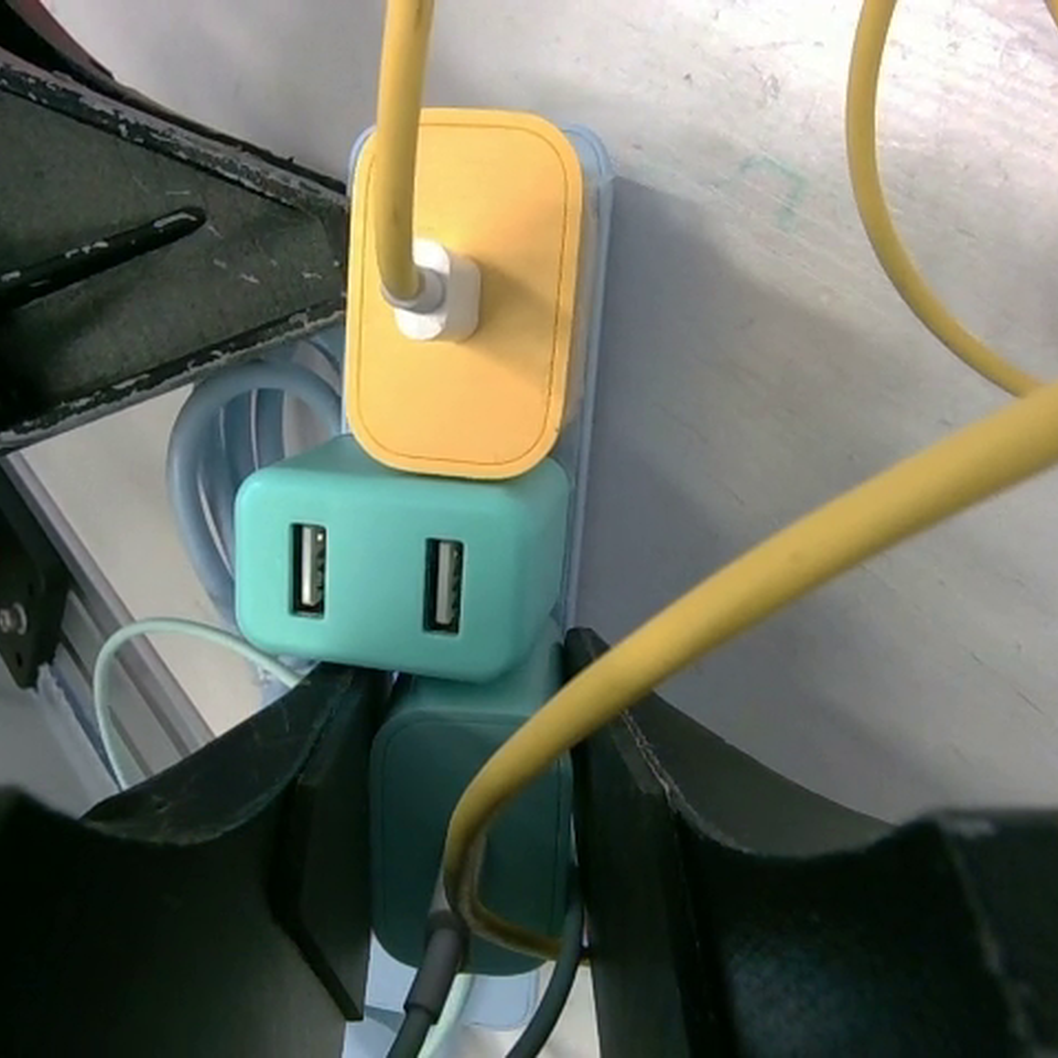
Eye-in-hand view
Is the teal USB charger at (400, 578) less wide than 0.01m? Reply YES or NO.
NO.
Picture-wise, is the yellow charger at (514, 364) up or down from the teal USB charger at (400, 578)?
up
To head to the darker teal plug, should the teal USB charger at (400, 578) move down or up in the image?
down
